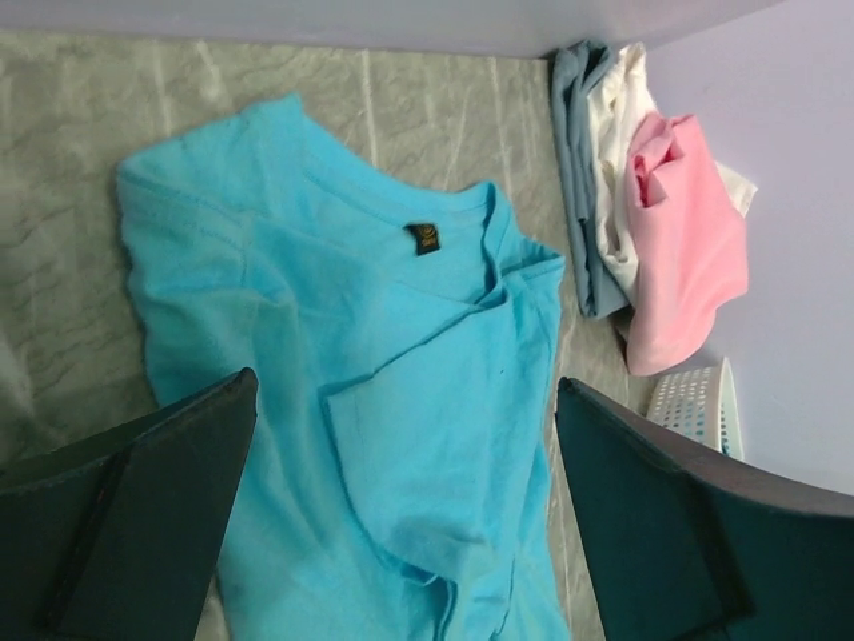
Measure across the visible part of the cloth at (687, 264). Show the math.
Real span ≈ 25.0 cm
Edges: (686, 116), (688, 356)
Span in the image = √((688 − 686)² + (356 − 116)²) = 240 px
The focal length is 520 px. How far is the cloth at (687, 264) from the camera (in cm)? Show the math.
Depth = focal length × real span / span in the image = 520 × 25.0 / 240 = 54.2 cm
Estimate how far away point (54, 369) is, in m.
0.130
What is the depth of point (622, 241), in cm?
44.9
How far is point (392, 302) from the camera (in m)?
0.246
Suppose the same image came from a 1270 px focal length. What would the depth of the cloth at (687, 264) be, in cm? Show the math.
Depth = focal length × real span / span in the image = 1270 × 25.0 / 240 = 132.3 cm
